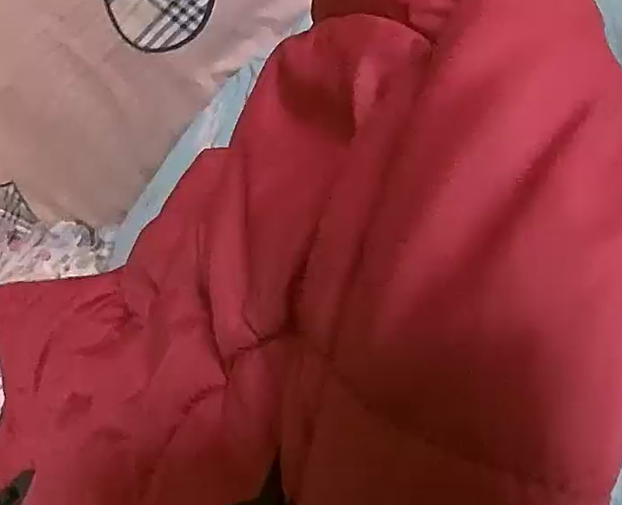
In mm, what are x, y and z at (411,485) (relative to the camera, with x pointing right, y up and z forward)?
(15, -35, 77)

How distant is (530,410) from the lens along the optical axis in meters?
0.072

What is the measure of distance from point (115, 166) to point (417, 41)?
631 millimetres

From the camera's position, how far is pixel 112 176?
27.88 inches

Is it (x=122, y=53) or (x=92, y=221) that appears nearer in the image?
(x=122, y=53)

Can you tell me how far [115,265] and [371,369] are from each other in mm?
734

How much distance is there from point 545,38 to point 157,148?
0.599 meters

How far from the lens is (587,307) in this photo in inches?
3.00

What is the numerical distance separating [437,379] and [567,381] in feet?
0.065

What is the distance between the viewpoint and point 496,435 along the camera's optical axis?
7.3cm

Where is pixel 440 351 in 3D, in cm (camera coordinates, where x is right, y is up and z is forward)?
(1.9, -1.5, 8.1)

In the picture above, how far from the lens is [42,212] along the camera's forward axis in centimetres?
81.2

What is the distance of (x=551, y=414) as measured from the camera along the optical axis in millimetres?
70

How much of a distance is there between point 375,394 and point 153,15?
1.631 feet

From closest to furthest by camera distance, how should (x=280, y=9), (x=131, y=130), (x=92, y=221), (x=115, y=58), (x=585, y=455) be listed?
(x=585, y=455) → (x=280, y=9) → (x=115, y=58) → (x=131, y=130) → (x=92, y=221)

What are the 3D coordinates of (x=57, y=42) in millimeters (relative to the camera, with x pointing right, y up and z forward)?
(-275, 227, 520)

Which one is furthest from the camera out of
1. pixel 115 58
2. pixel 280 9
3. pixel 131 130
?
pixel 131 130

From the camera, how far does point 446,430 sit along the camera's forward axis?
0.077 meters

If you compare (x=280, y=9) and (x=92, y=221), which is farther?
(x=92, y=221)

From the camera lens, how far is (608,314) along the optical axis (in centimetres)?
7.6

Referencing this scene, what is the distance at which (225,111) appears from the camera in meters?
0.541

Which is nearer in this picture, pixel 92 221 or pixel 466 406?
pixel 466 406
